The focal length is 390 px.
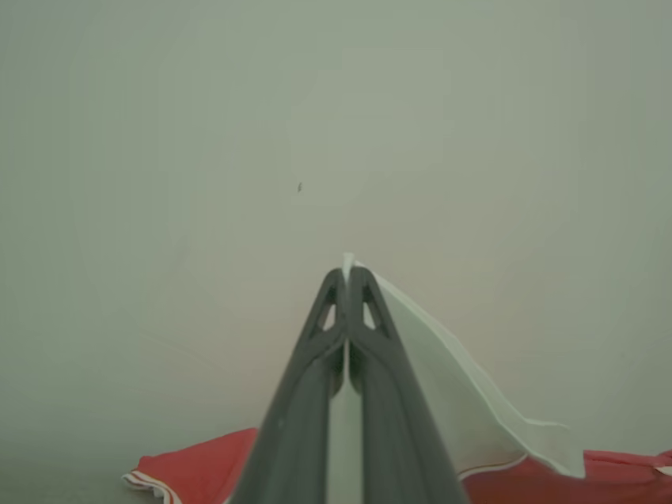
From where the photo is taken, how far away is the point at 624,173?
0.494 m

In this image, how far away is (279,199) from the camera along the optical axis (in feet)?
1.285

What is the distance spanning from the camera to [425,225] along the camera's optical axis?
0.443m

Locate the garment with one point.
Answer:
[461,388]

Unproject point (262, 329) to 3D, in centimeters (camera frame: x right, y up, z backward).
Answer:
(-7.8, -8.4, -40.8)

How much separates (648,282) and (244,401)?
57.7cm

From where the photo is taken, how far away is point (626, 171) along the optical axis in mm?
493

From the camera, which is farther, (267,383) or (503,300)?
(503,300)

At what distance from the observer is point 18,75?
0.310 meters

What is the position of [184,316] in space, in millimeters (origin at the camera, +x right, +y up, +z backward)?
(-151, -65, -382)

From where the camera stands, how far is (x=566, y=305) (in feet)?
1.689

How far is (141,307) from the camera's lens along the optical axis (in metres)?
0.368

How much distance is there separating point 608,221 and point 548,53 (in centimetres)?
23.6

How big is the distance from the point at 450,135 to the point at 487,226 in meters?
0.120

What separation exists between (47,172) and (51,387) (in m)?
0.199

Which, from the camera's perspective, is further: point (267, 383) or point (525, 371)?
point (525, 371)

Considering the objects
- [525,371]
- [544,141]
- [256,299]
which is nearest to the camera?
[256,299]

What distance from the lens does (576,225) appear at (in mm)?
496
